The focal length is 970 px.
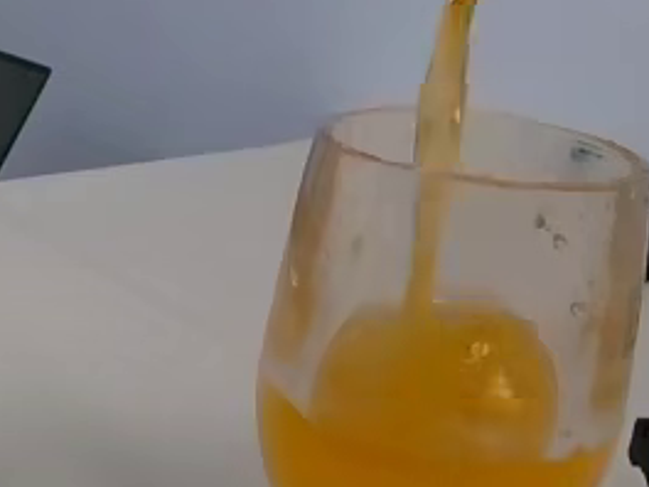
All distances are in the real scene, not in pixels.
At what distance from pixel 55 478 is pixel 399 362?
23.9 centimetres

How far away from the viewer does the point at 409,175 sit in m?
0.162

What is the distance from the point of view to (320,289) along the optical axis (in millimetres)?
176

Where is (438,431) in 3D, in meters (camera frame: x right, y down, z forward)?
(0.019, 0.033, 0.168)

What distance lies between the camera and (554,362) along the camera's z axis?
0.559ft

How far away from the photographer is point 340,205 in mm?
171

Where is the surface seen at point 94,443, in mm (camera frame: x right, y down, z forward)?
(-96, 84, 392)

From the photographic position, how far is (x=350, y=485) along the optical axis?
0.578 ft

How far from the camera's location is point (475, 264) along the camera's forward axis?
0.538ft

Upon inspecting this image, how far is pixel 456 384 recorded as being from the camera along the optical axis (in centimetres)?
16.7

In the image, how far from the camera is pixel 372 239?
6.60 inches

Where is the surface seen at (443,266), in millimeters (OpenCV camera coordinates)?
(19, 4, 164)

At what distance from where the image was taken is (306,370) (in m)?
0.179
